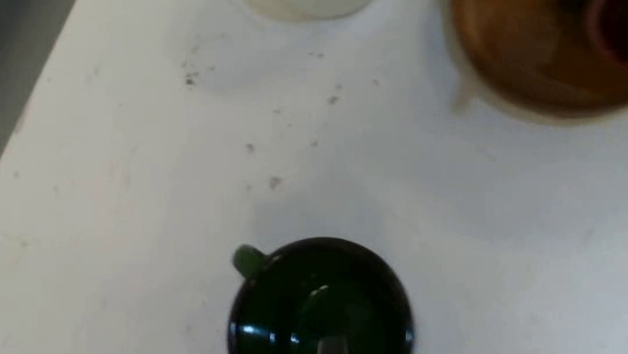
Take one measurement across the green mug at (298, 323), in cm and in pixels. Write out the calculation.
Actual size: about 9.0 cm
Edges: (229, 317), (414, 335)
Size in pixels = sqrt((414 - 229)^2 + (335 - 317)^2) = 186 px
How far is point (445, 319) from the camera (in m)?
0.399
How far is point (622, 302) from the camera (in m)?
0.385
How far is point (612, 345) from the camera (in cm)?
38.2
